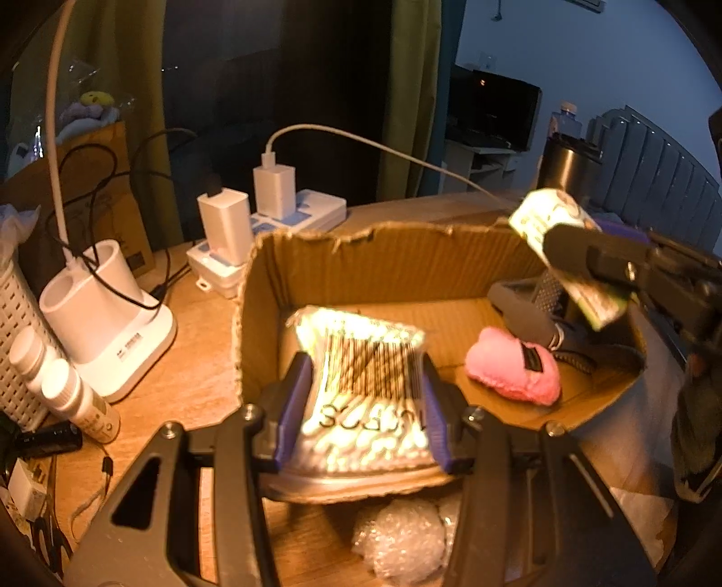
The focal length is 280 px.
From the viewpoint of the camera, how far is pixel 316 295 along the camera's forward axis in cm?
19.2

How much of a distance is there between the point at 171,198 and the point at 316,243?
0.295m

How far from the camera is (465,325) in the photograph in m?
0.201

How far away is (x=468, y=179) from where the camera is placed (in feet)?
3.412

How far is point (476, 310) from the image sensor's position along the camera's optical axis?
0.212m

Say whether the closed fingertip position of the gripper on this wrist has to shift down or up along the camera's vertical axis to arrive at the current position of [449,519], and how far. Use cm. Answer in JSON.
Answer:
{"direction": "down", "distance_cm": 6.6}

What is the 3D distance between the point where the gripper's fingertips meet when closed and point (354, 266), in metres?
0.071

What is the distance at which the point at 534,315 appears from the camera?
0.589 feet

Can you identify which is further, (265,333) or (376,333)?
(265,333)

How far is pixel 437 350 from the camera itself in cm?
18.5

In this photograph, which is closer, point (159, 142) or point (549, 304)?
point (549, 304)

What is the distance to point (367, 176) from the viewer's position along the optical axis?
870 mm

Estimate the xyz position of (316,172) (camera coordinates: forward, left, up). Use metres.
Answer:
(0.724, 0.121, 0.337)

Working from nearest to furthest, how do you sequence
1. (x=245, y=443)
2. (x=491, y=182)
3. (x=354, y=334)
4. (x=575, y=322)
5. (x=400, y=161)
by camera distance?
(x=245, y=443) < (x=354, y=334) < (x=575, y=322) < (x=400, y=161) < (x=491, y=182)

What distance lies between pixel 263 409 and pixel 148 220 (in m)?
0.342

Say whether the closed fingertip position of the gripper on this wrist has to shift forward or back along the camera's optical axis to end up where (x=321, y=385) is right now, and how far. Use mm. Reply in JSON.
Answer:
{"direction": "back", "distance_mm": 33}

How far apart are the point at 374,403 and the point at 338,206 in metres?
0.269

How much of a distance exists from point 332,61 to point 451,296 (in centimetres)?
71.3

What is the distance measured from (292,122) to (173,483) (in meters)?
0.714

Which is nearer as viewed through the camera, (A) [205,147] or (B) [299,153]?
(A) [205,147]

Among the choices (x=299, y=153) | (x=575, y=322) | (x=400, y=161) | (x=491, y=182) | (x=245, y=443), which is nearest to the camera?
(x=245, y=443)

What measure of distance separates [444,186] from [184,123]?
40.41 inches

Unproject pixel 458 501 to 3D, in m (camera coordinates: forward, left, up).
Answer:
(0.094, -0.046, -0.097)

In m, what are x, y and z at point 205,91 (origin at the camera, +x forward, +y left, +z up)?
(0.371, 0.299, 0.390)

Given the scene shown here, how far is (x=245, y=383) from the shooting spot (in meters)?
0.104

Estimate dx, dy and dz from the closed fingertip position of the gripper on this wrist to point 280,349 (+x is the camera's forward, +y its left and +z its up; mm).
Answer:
(39, 50, -2)

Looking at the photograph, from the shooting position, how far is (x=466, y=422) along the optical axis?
0.073 meters
